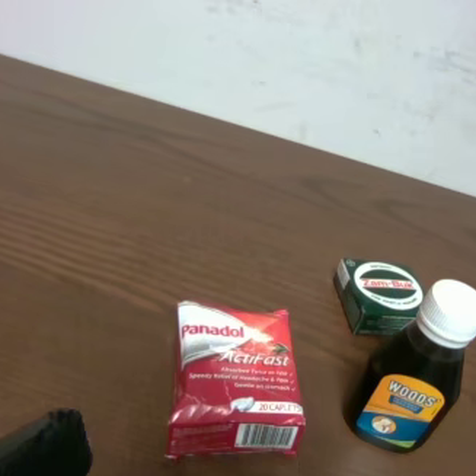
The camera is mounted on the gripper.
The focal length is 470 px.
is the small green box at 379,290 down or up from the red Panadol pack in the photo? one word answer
up
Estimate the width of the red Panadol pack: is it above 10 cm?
No.
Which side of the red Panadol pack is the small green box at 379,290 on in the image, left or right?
right
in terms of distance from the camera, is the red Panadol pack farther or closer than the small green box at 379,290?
closer
